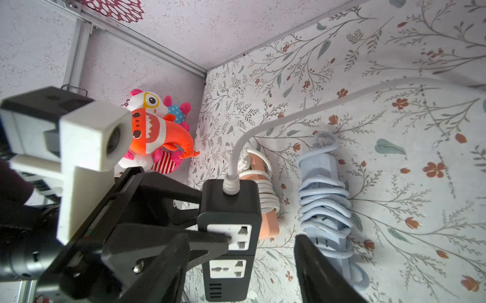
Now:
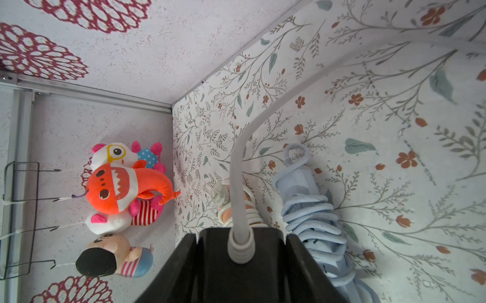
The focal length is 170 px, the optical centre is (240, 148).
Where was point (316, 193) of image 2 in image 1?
[336, 179]
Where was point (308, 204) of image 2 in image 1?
[327, 185]
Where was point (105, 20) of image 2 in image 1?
out of view
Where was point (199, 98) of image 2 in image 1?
[238, 69]
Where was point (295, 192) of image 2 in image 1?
[317, 173]
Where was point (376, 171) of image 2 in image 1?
[399, 174]
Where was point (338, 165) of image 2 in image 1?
[363, 160]
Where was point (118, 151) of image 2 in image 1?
[153, 101]
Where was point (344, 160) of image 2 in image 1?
[371, 158]
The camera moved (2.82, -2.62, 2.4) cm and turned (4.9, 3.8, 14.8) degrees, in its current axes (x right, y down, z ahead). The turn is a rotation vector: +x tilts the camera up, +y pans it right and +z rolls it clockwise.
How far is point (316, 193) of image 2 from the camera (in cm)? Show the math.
Match in image 1: (336, 179)
Lens distortion: small
Without the rotation = (336, 179) rotated by (-4.9, -3.8, -14.8) degrees = (329, 169)
Shift in y = 169 - 193 = -24 px
Pixels from centre = 169 - 148 = 21 px
Depth = (focal length * move down - pixels from centre * move ahead) / shift = (170 * (-2.62) - 21 * 2.4) / (-24) = (-445.4 - 50.4) / (-24) = -495.8 / (-24) = 20.7 cm
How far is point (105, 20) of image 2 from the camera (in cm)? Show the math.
Match in image 1: out of view, so can't triangulate
Depth ~ 31.1 cm
